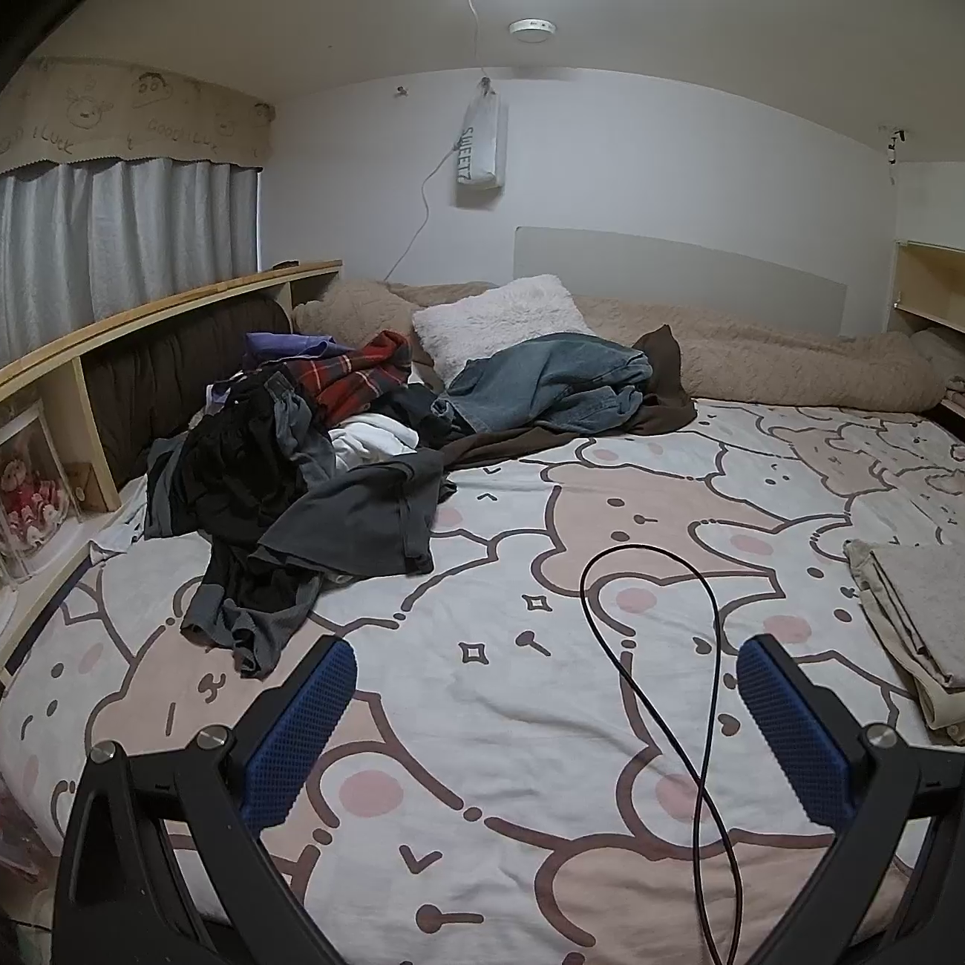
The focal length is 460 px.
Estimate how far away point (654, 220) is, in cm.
114.3
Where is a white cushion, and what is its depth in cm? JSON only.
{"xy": [479, 326], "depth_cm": 90.7}
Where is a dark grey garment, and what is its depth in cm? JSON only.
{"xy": [566, 380], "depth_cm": 84.9}
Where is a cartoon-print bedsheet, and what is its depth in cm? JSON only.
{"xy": [495, 805], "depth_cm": 27.5}
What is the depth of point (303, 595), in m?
0.432
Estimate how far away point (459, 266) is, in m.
1.219
